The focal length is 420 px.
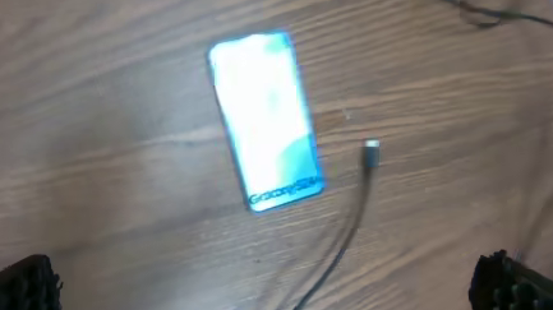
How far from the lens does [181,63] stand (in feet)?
1.200

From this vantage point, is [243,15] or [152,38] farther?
[243,15]

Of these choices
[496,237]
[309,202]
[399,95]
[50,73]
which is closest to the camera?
[50,73]

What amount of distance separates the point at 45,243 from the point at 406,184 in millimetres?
341

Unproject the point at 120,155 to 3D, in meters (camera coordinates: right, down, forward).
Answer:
(-0.134, 0.000, 0.351)

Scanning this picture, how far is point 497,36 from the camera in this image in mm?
470

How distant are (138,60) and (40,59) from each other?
7.9 centimetres

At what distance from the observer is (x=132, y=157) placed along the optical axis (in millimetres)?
354

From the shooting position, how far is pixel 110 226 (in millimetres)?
350

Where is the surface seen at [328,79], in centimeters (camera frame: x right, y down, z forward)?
(5.1, -7.4, 40.9)

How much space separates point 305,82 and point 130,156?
0.176 m

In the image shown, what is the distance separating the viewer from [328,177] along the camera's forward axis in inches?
16.12

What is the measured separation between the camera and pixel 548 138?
0.492 m

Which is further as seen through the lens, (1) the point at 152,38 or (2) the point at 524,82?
(2) the point at 524,82

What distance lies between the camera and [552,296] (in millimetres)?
74

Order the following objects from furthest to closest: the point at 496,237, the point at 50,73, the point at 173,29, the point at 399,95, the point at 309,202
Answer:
the point at 496,237
the point at 399,95
the point at 309,202
the point at 173,29
the point at 50,73

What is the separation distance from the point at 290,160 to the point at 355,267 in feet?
0.414

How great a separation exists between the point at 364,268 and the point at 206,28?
27.8 cm

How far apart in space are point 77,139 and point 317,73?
0.745 feet

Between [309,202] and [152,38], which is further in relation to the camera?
[309,202]

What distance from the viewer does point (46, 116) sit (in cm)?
33.3

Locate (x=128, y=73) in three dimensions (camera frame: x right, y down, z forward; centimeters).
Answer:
(-12.9, -7.1, 35.2)

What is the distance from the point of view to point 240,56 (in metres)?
0.379
